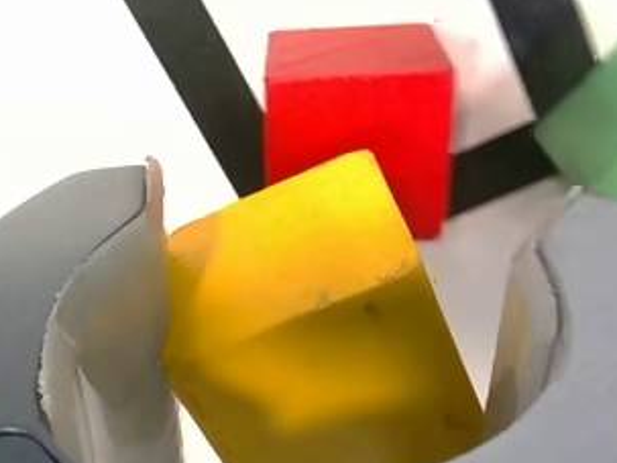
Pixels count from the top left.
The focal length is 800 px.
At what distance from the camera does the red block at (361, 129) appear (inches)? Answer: approx. 7.0 inches
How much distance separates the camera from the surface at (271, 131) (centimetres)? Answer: approx. 17.7 centimetres
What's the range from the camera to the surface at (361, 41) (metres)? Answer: approx. 0.194 metres
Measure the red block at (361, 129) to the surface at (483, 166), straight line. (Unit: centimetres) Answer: approx. 6.0 centimetres
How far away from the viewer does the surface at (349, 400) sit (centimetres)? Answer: approx. 11.5 centimetres
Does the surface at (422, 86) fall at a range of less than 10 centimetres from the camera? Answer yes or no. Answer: no
